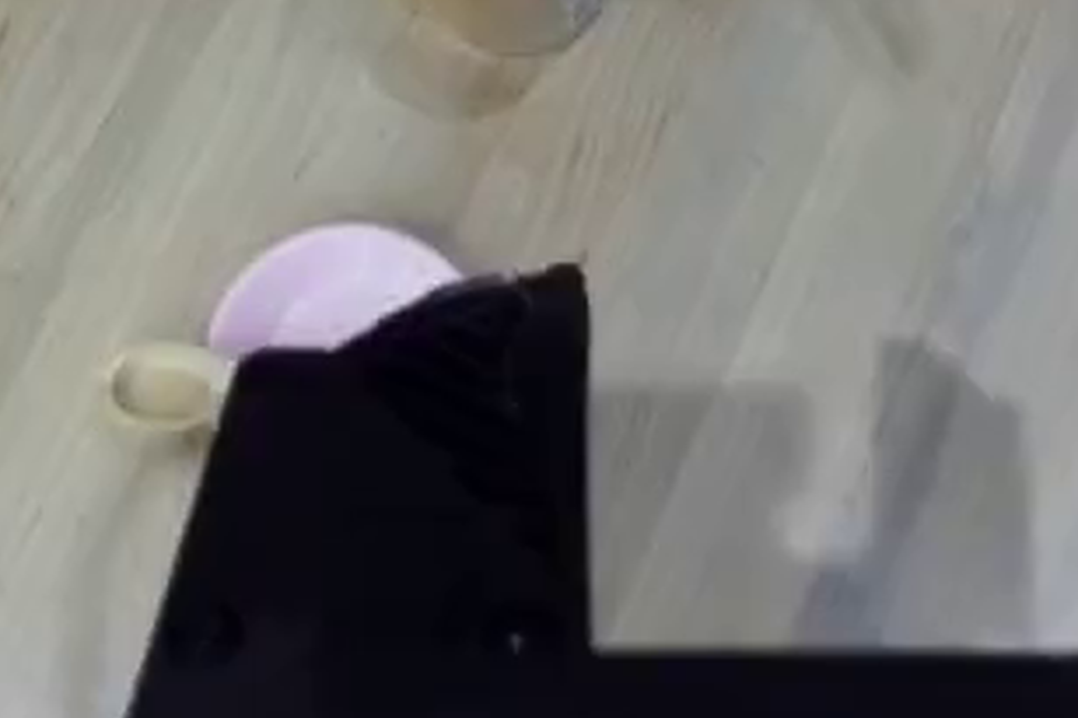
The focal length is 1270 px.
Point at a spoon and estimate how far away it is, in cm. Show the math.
Location: (166, 387)
Endpoints: (169, 344), (169, 432)
Size in the image = 432 - 344 = 88 px
Physical size ≈ 2.4 cm
Distance = focal length * physical size / size in the image = 1270 * 2.4 / 88 = 34.6 cm
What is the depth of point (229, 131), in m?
0.377
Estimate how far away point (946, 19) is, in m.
0.400
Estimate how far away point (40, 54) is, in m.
0.379
